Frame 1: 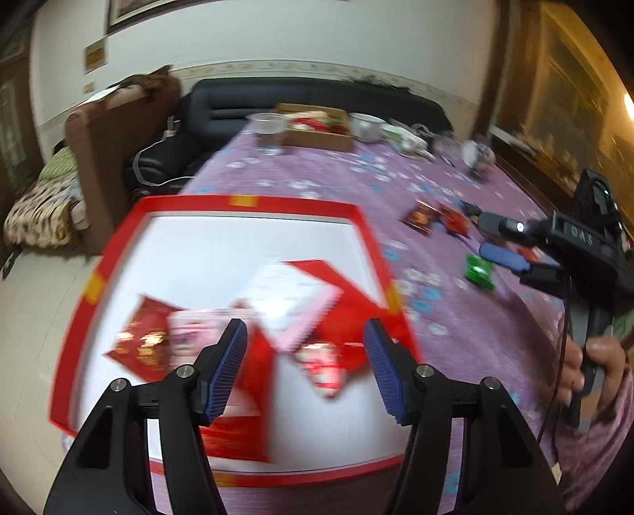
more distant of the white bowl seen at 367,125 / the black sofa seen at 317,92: the black sofa
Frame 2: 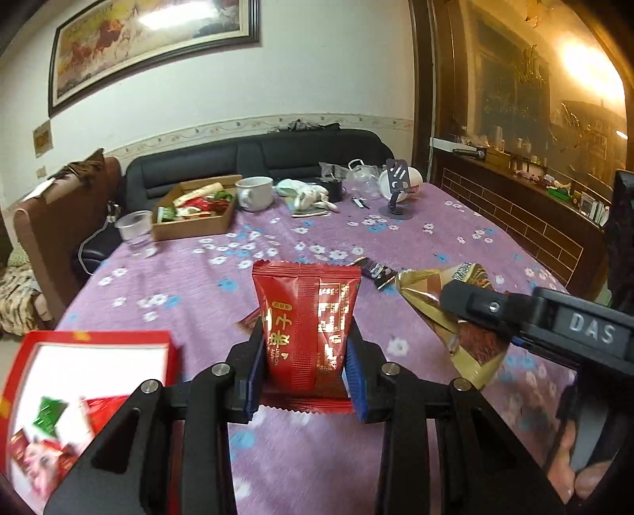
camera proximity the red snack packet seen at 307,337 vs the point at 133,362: the red snack packet seen at 307,337
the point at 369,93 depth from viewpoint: 1501 mm
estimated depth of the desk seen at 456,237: 422 mm
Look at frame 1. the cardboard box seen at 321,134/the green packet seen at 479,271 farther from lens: the cardboard box
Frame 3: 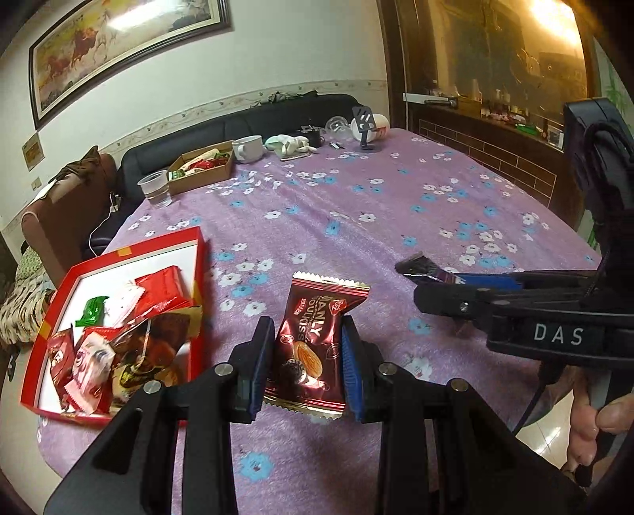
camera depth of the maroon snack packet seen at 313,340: 112 mm
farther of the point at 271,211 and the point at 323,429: the point at 271,211
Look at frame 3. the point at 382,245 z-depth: 258 mm
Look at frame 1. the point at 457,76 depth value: 1231 mm
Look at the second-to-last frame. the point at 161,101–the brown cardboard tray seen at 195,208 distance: 1430 mm
